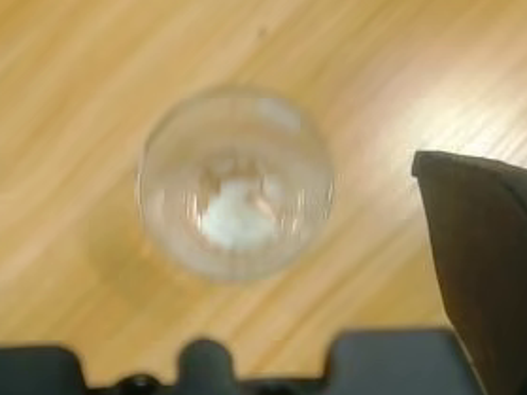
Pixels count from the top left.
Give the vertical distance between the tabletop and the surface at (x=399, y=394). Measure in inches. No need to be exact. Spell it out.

nine inches

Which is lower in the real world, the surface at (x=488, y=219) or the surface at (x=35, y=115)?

the surface at (x=35, y=115)

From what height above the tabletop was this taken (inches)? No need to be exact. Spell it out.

eleven inches

